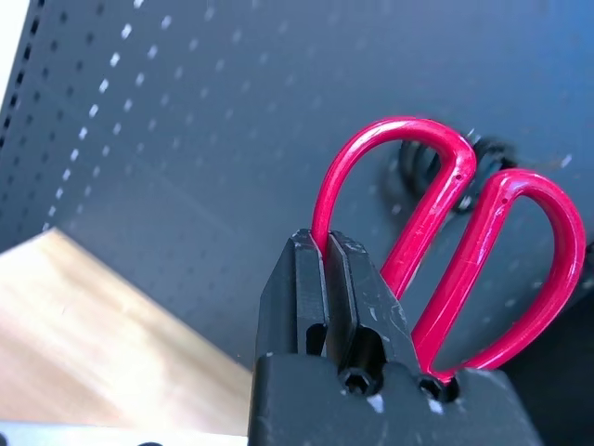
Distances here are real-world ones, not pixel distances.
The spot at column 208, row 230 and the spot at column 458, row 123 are 8.3 inches apart.
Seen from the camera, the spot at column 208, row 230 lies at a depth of 12.5 inches.
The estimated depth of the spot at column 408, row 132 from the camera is 4.2 inches.
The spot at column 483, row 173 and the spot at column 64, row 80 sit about 12.5 inches from each other.
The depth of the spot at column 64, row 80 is 11.4 inches.
